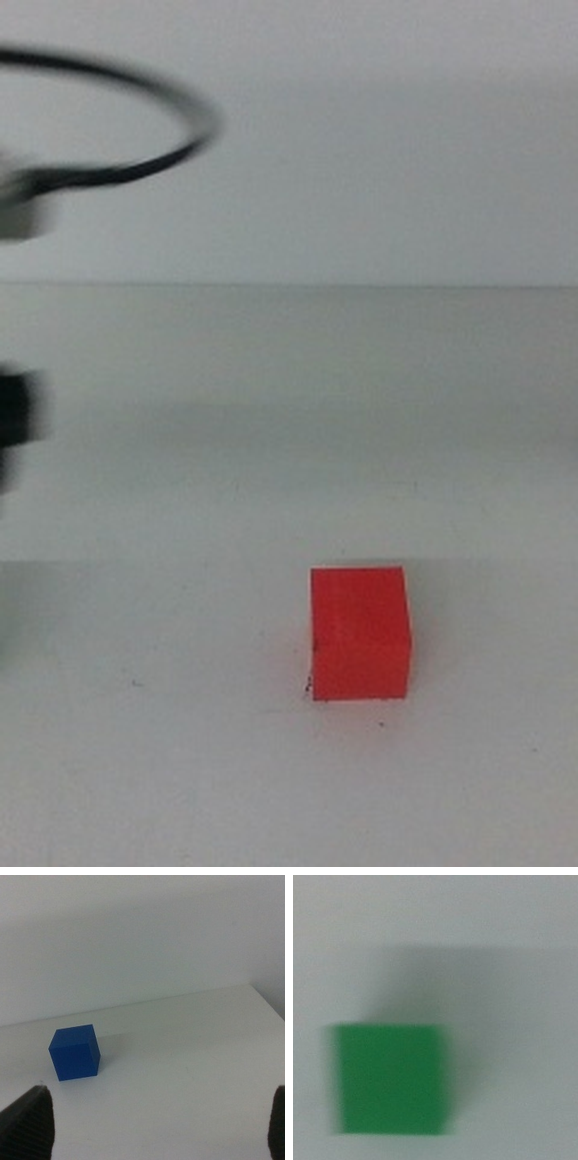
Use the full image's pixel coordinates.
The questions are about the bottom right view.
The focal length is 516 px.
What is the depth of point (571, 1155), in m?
0.279
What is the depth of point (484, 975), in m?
0.276
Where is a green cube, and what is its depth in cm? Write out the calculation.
Location: (391, 1080)
Edge pixels: (392, 1023), (392, 1134)
Apparent span = 1134 − 1023 = 111 px
Actual span ≈ 4.9 cm
Distance = focal length × actual span ÷ apparent span = 516 × 4.9 ÷ 111 = 22.8 cm
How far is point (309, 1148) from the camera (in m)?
0.280
